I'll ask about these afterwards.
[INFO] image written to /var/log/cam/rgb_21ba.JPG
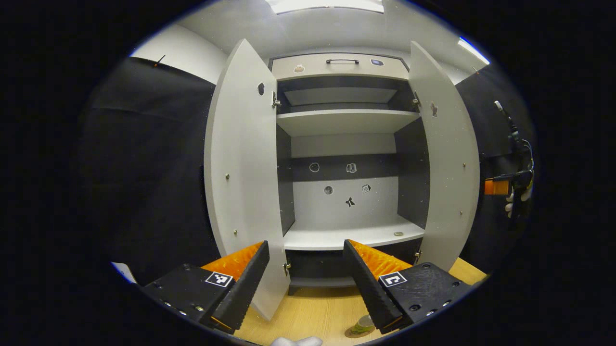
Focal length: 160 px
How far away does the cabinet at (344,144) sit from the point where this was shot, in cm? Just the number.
64.0
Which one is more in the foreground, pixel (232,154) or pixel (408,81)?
pixel (232,154)
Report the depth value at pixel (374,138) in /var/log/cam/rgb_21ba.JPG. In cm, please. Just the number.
62.5
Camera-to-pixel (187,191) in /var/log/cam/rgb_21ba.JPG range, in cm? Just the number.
67.0
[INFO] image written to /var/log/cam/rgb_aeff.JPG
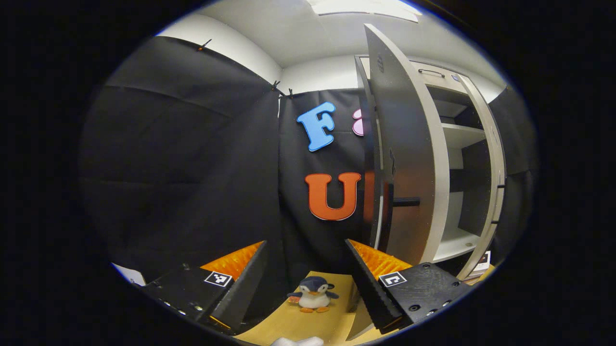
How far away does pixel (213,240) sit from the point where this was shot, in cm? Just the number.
53.4
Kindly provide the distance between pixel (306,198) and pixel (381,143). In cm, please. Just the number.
72.9
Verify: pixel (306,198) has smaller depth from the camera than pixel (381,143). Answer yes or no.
no
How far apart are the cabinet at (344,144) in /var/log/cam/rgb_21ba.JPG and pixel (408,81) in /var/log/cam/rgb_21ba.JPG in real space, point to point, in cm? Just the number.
41.5
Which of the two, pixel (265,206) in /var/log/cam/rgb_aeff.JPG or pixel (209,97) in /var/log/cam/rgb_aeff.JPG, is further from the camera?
pixel (265,206) in /var/log/cam/rgb_aeff.JPG
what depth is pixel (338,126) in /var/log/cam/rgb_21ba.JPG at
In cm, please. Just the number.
54.6
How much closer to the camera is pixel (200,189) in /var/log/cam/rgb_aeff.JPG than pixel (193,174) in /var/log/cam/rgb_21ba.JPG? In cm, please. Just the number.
20.7
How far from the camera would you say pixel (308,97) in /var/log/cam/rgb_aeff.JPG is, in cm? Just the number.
103.0
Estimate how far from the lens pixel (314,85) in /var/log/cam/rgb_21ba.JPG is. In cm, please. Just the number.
47.7
